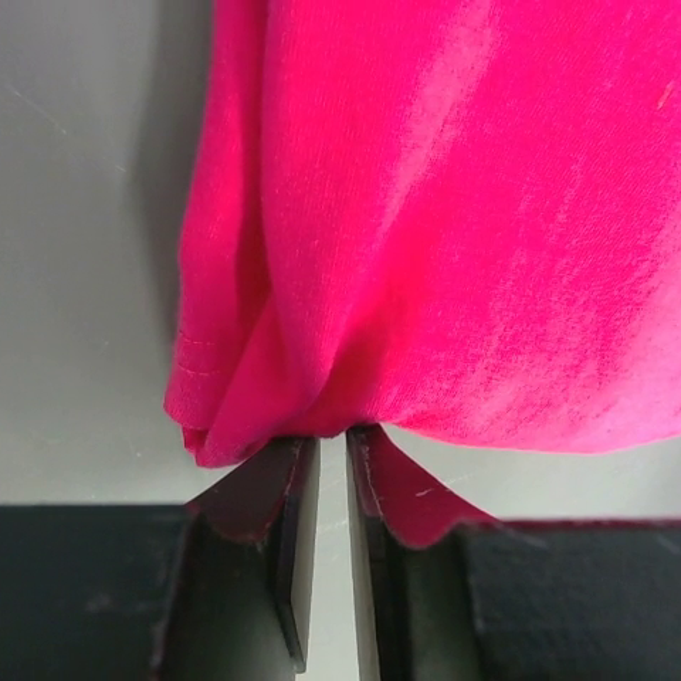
Left or right: where is the red cloth at x=478, y=223 relative to the jaws?
(A) left
(B) right
Answer: (B)
Determine the axial distance between the fingertips and the red cloth at x=478, y=223.
Answer: 0.5 inches.
